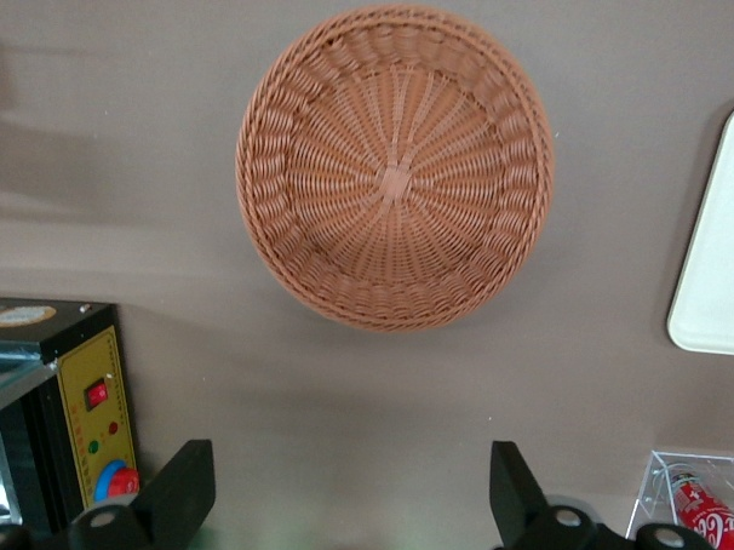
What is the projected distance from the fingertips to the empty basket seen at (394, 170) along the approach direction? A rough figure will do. around 33 cm
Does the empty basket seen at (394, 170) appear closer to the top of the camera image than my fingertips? yes
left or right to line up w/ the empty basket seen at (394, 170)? right
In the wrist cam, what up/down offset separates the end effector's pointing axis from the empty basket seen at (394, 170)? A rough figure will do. 13 cm up
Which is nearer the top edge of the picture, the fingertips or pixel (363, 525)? the fingertips
